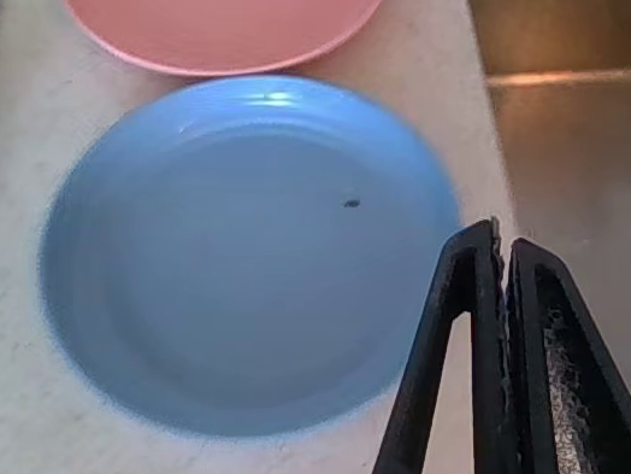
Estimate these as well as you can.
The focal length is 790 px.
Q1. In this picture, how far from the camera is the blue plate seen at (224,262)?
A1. roughly 408 mm

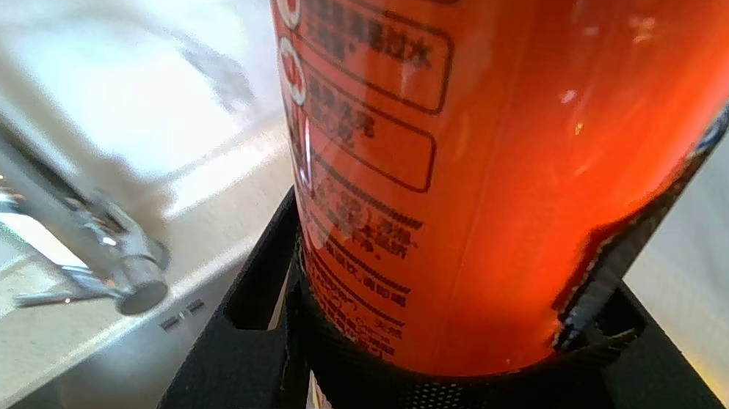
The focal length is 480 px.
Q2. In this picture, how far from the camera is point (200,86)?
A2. roughly 471 mm

